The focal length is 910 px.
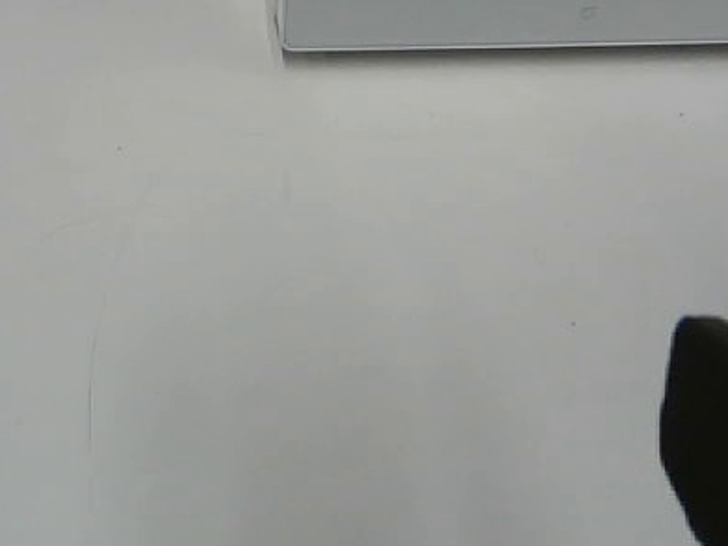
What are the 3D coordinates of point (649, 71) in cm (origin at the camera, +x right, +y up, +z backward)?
(17.1, 12.1, -55.7)

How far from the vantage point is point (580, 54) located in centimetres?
56.0

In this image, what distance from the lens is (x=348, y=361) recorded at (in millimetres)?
419

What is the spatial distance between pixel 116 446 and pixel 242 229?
0.127 meters

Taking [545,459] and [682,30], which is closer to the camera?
[545,459]

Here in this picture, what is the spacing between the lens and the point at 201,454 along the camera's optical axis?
0.386 m

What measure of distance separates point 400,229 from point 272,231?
0.065 metres

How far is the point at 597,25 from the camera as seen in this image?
1.753 feet

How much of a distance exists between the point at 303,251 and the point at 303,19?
13.9 cm

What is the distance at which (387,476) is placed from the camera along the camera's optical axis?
0.389 metres

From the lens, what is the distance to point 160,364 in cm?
40.8

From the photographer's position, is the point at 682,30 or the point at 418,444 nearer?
the point at 418,444

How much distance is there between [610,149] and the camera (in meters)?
0.515

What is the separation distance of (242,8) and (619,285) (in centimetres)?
28.3

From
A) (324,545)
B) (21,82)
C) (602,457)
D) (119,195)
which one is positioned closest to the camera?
(324,545)

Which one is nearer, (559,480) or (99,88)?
(559,480)

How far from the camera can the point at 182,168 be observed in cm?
47.8

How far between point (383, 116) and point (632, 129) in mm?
141

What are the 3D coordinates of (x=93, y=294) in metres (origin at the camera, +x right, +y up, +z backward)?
(-0.127, -0.010, -0.426)

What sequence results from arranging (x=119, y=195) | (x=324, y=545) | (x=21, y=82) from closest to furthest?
1. (x=324, y=545)
2. (x=119, y=195)
3. (x=21, y=82)

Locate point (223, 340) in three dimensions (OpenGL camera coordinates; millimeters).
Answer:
(-64, -31, -419)

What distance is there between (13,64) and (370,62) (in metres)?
0.209

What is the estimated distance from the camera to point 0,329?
1.346ft
